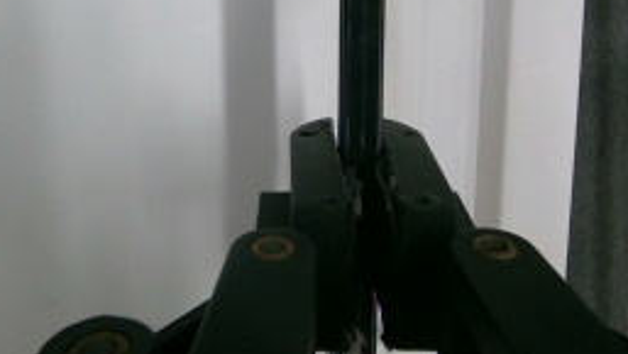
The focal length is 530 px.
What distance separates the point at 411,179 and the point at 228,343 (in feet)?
0.134

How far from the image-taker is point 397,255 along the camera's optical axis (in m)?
0.079

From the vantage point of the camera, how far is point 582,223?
133.5 cm

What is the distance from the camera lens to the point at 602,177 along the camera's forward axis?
52.95 inches

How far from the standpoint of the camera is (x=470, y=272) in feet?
0.223

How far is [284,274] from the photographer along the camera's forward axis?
0.067m

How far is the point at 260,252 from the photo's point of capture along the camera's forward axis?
0.237 ft

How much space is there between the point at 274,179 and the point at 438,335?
114mm

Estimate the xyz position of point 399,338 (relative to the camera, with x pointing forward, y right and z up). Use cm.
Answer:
(8.2, 1.3, -2.4)

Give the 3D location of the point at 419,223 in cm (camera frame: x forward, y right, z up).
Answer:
(7.8, 1.5, -0.7)

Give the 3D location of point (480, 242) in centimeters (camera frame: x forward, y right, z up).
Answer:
(7.4, 2.3, -0.9)

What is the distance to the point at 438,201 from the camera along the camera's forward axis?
79mm

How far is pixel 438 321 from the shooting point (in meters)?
0.081

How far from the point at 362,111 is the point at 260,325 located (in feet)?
0.149

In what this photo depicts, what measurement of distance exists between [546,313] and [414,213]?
2.3 centimetres

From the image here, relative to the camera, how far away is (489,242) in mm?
75

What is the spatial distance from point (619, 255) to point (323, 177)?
1.556 metres
